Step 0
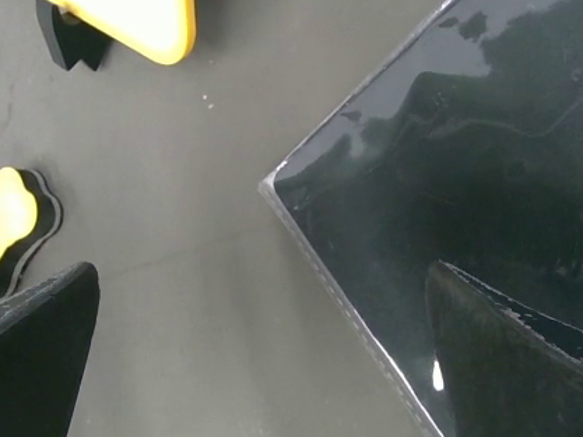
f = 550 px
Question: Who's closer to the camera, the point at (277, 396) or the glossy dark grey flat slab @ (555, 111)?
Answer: The glossy dark grey flat slab @ (555, 111)

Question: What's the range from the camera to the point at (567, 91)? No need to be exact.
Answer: 6 inches

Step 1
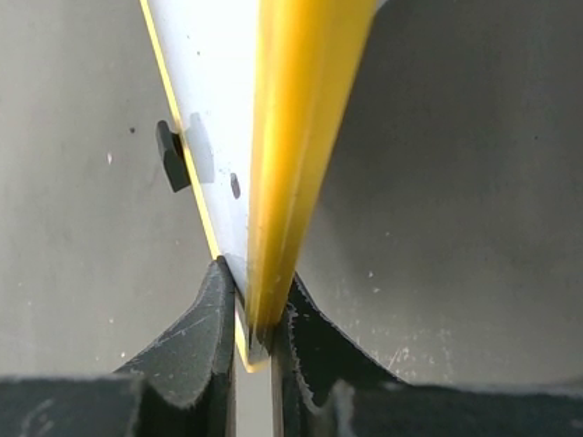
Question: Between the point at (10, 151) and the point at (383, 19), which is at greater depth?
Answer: The point at (10, 151)

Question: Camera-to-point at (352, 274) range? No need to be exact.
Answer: 7 inches

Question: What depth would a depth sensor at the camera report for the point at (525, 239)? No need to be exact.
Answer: 6 inches

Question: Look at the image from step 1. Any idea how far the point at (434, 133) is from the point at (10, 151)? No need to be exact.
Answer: 14 inches

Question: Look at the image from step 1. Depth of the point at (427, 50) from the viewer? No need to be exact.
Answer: 7 inches

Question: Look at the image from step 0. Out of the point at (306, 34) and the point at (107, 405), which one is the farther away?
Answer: The point at (107, 405)

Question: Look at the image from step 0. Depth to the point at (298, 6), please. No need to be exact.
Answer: 8 inches

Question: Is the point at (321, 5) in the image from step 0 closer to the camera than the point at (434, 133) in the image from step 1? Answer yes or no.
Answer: No

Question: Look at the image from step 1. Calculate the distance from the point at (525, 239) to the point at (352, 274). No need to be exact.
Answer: 2 inches

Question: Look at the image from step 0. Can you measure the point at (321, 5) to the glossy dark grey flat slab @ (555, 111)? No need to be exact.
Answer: 4 inches

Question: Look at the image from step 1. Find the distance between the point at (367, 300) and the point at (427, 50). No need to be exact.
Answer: 3 inches

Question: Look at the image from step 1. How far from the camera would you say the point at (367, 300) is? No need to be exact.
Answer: 7 inches

